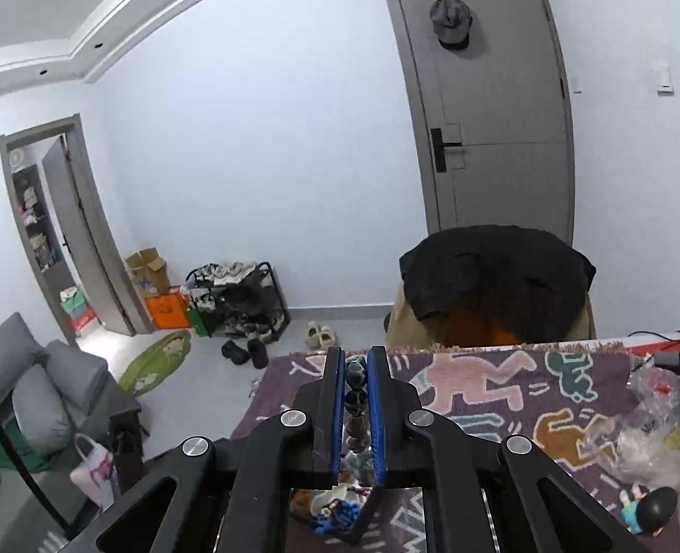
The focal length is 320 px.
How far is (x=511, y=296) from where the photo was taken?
0.661 meters

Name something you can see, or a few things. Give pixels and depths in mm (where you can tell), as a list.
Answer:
- dark grey bead bracelet [356,403]
- box [335,509]: 339 mm

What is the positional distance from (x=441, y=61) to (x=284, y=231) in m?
1.351

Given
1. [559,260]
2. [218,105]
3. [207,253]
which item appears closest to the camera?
[559,260]

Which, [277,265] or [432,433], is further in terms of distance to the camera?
[277,265]

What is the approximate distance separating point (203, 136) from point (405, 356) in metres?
1.861

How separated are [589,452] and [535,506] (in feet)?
1.606

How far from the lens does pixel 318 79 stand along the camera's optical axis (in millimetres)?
1472

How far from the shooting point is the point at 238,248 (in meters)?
2.094

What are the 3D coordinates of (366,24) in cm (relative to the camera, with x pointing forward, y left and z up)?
(126.6, -12.3, 130.5)

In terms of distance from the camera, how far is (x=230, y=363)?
1954mm

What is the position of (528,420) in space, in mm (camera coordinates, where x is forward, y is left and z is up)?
(418, -308, -238)

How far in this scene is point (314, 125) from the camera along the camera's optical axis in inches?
63.21

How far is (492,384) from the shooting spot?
0.510 metres

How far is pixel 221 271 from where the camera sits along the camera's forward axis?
1.985 m

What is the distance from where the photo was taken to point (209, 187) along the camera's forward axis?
193.0cm

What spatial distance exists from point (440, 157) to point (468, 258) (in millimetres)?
1014

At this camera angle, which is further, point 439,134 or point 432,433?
point 439,134
